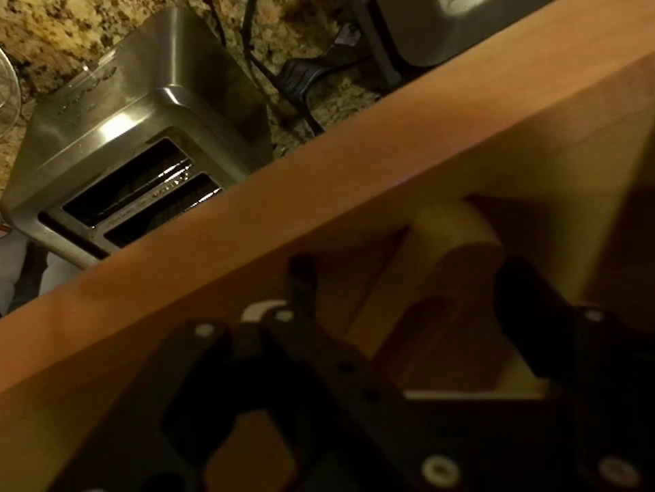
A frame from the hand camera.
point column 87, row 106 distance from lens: 51.0 cm.
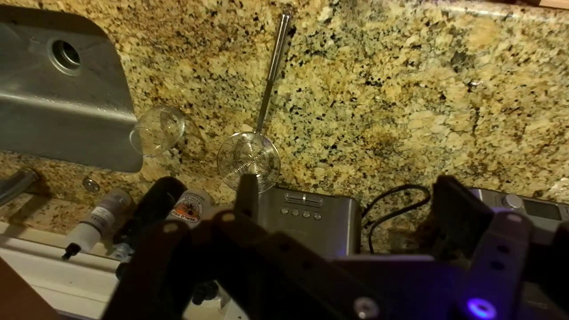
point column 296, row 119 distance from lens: 66.5 cm.
